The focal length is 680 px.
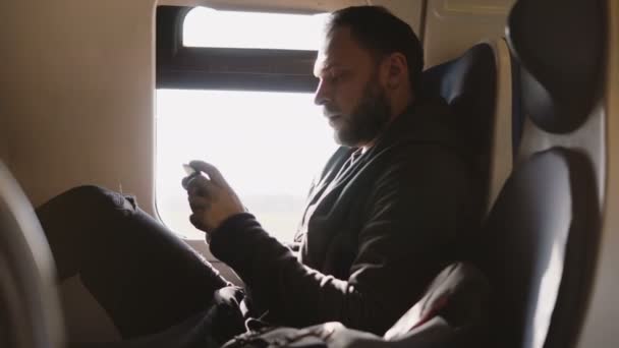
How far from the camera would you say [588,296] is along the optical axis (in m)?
0.91

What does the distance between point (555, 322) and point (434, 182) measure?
32 cm

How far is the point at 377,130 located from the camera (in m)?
1.39

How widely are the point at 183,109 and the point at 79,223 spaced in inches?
18.7

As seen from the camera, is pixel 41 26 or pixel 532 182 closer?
pixel 532 182

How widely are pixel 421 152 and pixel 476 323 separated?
1.16ft

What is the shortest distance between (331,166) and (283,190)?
0.31m

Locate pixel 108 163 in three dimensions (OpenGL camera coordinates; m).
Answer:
(-0.50, 0.03, -1.71)

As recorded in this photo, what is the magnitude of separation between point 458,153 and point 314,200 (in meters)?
0.35

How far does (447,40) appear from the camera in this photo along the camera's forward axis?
1756 mm

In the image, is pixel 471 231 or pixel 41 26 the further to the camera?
pixel 41 26

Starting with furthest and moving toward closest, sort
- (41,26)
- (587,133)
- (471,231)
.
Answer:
(41,26)
(471,231)
(587,133)

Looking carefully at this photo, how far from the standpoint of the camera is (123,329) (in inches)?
56.2

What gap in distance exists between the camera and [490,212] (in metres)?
1.23

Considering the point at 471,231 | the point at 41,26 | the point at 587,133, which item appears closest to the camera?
the point at 587,133

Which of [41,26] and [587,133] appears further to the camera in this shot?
[41,26]

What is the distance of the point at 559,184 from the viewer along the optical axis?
3.18ft

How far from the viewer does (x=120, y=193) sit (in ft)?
5.29

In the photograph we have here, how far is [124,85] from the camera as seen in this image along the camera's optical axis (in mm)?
1679

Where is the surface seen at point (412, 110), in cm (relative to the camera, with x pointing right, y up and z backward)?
(20, 12, -131)

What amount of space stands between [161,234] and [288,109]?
53cm

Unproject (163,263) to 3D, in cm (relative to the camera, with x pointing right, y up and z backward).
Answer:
(-31, -19, -147)

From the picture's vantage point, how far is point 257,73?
1.76 metres
